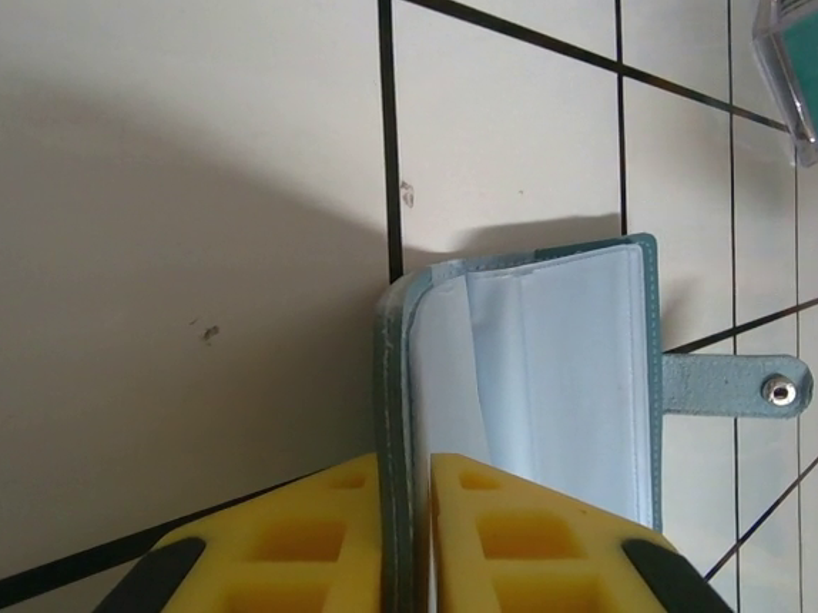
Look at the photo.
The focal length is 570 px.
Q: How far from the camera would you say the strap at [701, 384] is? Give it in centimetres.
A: 17.2 cm.
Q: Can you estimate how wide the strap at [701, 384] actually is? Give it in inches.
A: 0.7 in.
